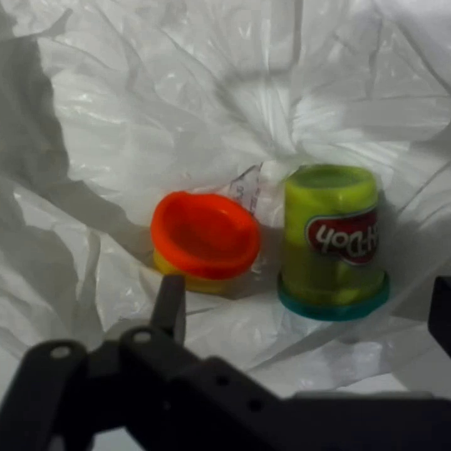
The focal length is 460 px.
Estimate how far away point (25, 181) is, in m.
0.231
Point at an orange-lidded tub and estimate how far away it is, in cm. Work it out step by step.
Location: (205, 233)
Endpoints: (152, 236), (259, 249)
Size in pixels = sqrt((259 - 152)**2 + (249 - 236)**2) = 108 px
Physical size ~ 4.9 cm
Depth = focal length * physical size / size in pixels = 460 * 4.9 / 108 = 20.9 cm
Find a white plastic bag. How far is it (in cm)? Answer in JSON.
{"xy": [63, 108], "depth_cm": 22.0}
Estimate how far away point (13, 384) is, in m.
0.097
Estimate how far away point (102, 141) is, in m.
0.225
